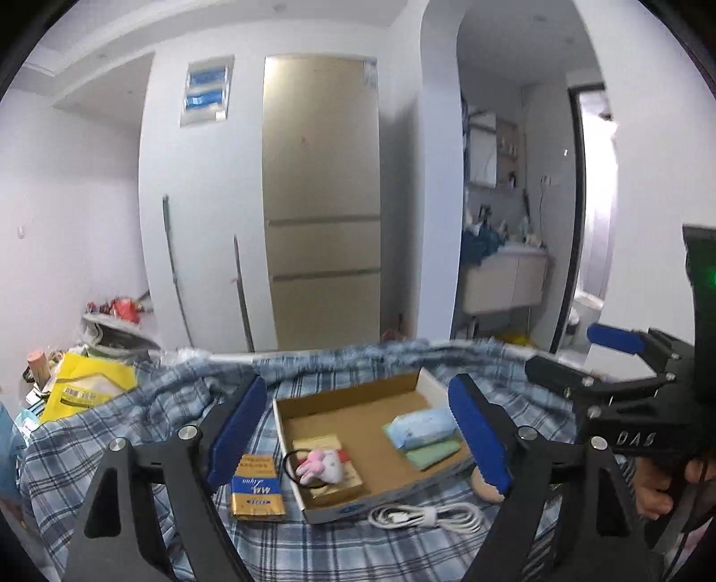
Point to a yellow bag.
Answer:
[85, 385]

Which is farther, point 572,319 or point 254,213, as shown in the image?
point 572,319

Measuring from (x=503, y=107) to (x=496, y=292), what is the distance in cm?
156.3

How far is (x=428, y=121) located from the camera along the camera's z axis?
3.848 ft

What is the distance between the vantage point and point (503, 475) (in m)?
0.061

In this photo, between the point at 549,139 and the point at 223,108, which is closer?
the point at 223,108

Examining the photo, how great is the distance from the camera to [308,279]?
4.094 feet

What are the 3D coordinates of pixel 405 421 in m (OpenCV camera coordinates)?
(0.061, 0.153, 0.327)

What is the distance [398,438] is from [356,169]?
1120mm

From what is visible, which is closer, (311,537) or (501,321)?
(311,537)

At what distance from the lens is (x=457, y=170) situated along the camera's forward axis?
50.94 inches

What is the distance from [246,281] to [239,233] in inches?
12.22

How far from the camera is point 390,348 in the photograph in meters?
0.574

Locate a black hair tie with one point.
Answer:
(322, 466)

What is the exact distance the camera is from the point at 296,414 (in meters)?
0.374

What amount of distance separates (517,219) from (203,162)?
7.777 ft

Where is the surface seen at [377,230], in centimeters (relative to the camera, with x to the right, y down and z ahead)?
(9.1, -33.4, 124.8)

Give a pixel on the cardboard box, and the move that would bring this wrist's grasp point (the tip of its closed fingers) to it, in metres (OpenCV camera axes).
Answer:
[349, 394], offset (-0.012, 0.105, 0.269)

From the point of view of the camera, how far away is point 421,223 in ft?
4.532

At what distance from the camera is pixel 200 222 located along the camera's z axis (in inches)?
57.89
